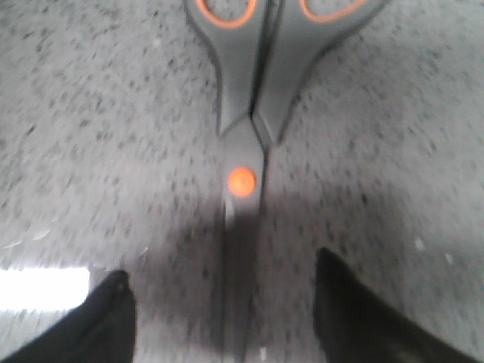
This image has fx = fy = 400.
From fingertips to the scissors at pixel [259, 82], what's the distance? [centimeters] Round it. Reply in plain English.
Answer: From the fingertips, the distance to the scissors at pixel [259, 82] comes to 8 centimetres.
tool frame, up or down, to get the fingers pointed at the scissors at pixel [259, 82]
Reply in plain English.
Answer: To aim directly at the scissors at pixel [259, 82], the end effector must shift, in its own frame, up.
